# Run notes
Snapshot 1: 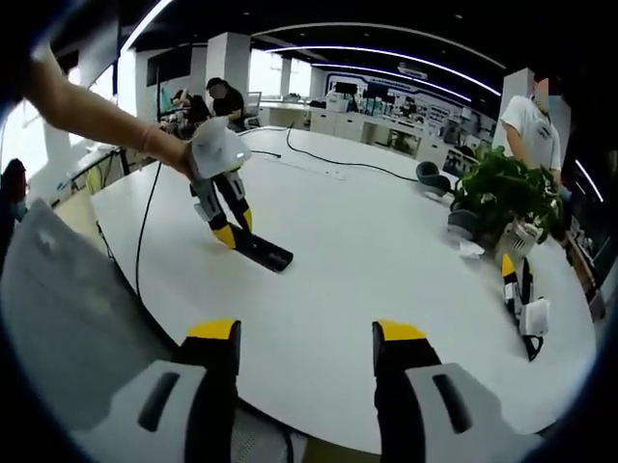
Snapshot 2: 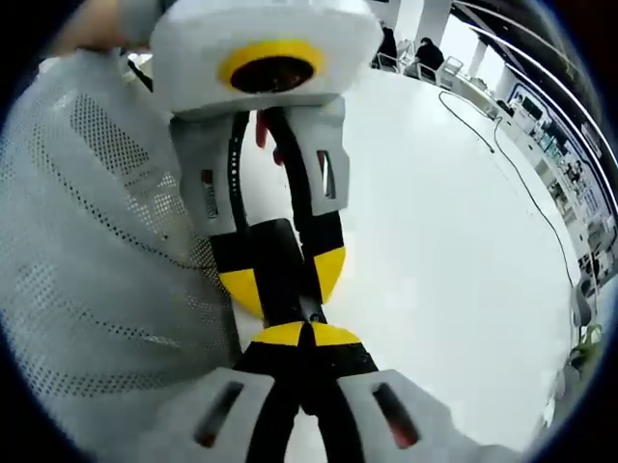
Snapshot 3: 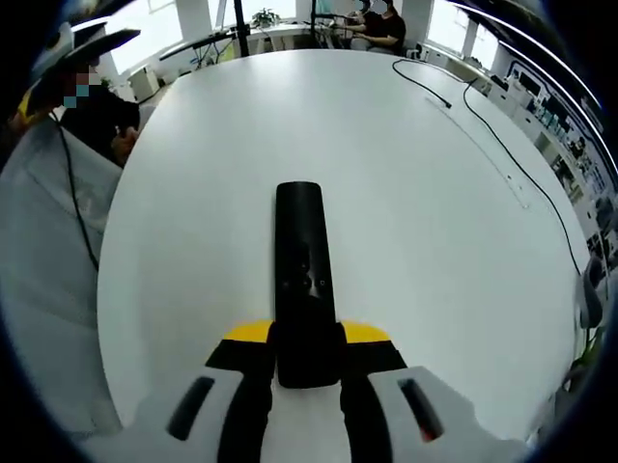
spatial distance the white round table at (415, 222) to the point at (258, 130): 20.5 cm
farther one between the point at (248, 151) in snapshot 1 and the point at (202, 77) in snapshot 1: the point at (202, 77) in snapshot 1
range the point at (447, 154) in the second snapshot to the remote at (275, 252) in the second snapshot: 33.6 cm
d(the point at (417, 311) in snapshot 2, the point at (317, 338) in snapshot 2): 10.9 cm
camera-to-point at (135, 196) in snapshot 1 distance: 44.4 cm
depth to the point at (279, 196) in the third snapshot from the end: 48.3 cm
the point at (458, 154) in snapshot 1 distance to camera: 190.7 cm
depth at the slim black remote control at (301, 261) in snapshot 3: 13.3 cm
